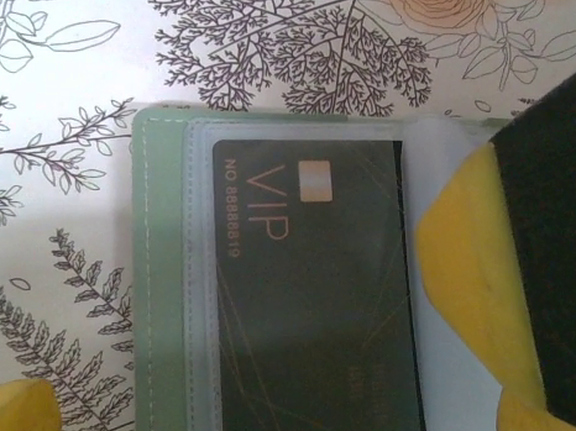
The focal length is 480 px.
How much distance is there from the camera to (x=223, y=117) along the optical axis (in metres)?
0.125

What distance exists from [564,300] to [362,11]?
0.391ft

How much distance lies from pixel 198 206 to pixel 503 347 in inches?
3.09

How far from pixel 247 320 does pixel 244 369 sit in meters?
0.012

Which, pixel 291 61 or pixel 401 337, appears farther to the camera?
pixel 291 61

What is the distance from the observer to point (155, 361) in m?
0.112

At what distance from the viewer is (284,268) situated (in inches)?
4.74

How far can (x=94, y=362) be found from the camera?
0.388ft

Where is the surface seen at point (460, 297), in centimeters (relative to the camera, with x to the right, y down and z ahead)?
(2.6, 1.2, 7.3)

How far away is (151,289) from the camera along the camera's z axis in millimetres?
115

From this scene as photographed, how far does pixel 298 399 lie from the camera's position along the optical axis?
0.115 m

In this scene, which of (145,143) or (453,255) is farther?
(145,143)

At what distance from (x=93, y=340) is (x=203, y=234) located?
0.126 ft

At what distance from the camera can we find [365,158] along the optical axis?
129 mm

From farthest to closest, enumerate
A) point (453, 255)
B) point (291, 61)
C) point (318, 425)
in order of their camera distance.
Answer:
point (291, 61)
point (318, 425)
point (453, 255)

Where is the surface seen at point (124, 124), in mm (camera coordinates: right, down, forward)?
(-45, -25, 132)

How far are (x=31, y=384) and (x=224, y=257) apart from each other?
0.050 meters

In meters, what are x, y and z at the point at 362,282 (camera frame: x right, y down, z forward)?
(0.019, 0.017, 0.123)

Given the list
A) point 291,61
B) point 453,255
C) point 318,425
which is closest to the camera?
point 453,255

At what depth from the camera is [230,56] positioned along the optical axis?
140 millimetres

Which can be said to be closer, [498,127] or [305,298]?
[305,298]

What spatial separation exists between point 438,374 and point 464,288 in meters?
0.058

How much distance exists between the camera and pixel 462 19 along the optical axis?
0.507ft
